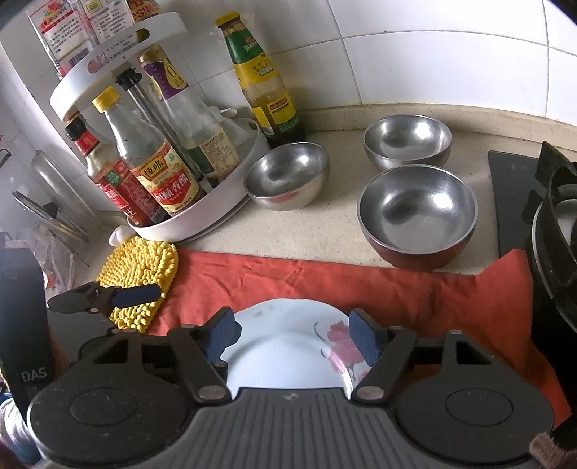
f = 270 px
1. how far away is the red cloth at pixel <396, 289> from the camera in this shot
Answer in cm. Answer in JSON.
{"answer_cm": 23.1}
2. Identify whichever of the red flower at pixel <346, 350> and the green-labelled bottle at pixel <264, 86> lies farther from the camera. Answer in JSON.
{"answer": "green-labelled bottle"}
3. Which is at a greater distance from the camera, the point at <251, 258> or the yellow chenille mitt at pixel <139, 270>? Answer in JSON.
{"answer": "yellow chenille mitt at pixel <139, 270>"}
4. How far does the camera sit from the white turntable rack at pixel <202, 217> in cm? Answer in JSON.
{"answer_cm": 37.1}
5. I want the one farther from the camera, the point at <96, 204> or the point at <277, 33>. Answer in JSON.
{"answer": "point at <96, 204>"}
